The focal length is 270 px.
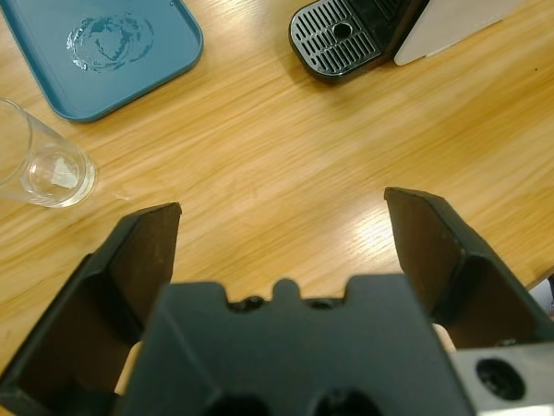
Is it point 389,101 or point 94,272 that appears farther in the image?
point 389,101

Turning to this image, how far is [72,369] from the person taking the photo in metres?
0.063

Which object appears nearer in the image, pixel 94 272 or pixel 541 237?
pixel 94 272

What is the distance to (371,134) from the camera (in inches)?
11.78

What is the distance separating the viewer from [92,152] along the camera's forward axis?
281 mm

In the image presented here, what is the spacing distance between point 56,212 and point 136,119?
12.0 cm

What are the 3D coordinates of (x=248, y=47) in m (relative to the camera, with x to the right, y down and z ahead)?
(-0.031, -0.174, 0.309)

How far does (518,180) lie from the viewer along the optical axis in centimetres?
29.9

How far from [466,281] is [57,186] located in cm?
28.8

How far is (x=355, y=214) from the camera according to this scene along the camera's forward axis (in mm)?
284

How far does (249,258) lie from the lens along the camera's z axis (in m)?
0.271

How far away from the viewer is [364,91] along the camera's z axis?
1.008ft

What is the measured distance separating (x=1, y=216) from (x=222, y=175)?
0.221 m

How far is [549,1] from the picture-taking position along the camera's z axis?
34.5 cm

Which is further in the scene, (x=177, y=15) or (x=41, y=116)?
(x=177, y=15)

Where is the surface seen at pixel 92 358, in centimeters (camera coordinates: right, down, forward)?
(-4.9, 4.0, 7.1)

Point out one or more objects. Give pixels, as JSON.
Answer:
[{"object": "glass", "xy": [28, 161]}]

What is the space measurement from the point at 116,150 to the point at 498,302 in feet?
1.042
